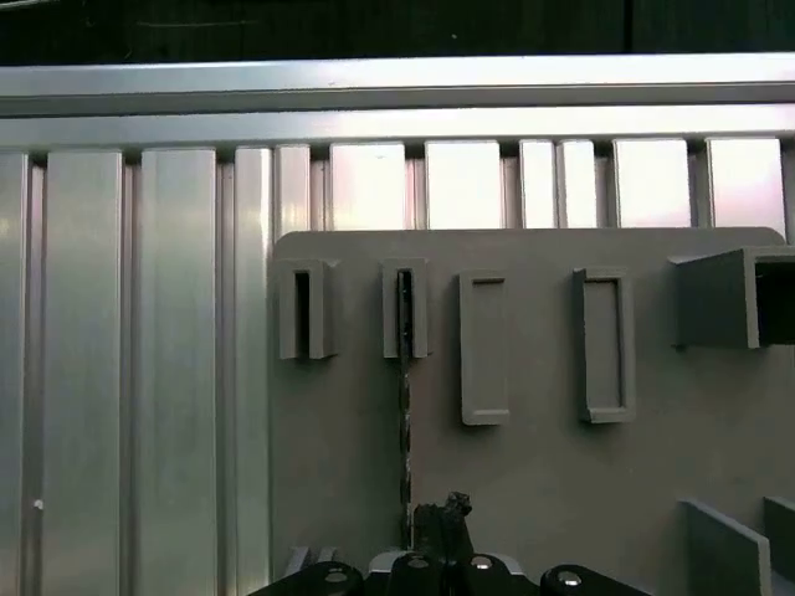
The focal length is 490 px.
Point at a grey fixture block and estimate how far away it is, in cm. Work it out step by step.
Pixel: (735, 298)
Opposite edges: (735, 250), (736, 347)
Size in the image = √((736 - 735)² + (347 - 250)²) = 97 px
Actual size ≈ 3.2 cm
Depth = focal length · actual size / size in the image = 490 · 3.2 / 97 = 16.2 cm
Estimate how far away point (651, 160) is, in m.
0.20
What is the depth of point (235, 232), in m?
0.20
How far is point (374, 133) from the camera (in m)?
0.20
